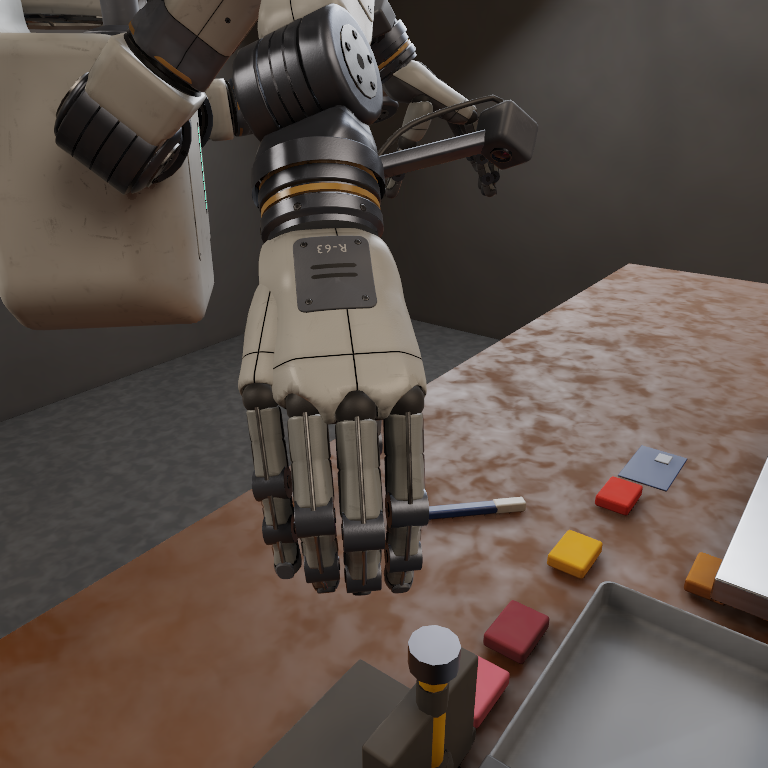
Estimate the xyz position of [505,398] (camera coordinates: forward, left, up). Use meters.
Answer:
(0.944, -0.171, -0.020)

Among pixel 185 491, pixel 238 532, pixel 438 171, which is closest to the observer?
pixel 238 532

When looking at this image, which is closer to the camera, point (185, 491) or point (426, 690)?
point (426, 690)

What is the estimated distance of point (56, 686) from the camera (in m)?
0.493

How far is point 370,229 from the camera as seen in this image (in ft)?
1.036

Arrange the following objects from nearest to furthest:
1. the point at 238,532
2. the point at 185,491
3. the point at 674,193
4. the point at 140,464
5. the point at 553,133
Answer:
the point at 238,532 < the point at 185,491 < the point at 140,464 < the point at 674,193 < the point at 553,133

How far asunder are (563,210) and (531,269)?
30.2cm

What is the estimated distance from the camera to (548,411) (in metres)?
0.907

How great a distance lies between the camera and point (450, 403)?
92.9 centimetres

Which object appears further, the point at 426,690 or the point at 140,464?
the point at 140,464

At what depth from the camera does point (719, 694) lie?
48.3 centimetres

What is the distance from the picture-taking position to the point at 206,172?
2.938 m

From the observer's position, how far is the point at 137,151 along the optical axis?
55.3cm

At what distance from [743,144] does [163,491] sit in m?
2.321

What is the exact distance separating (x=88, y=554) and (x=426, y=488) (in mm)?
1382

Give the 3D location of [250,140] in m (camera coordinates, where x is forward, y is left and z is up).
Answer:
(3.090, 0.615, 1.121)

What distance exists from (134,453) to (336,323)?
7.117 feet

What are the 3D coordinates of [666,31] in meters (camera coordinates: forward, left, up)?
(2.431, -1.024, 1.277)

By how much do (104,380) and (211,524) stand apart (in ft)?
7.659

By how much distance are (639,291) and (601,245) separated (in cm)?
149.7

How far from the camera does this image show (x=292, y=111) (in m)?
0.327

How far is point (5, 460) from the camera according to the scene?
2.227 metres

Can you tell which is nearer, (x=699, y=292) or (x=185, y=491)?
(x=699, y=292)
